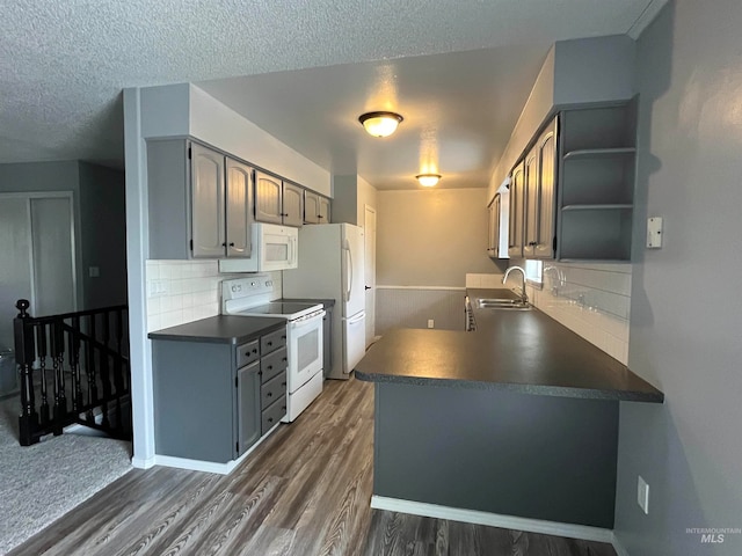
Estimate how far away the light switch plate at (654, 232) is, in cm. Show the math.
Edge pixels: (654, 216), (654, 249)
Physical span ~ 12.8 cm
Span in the image = 249 - 216 = 33 px
Focal length ~ 390 px
Depth = focal length * physical span / span in the image = 390 * 12.8 / 33 = 151.3 cm
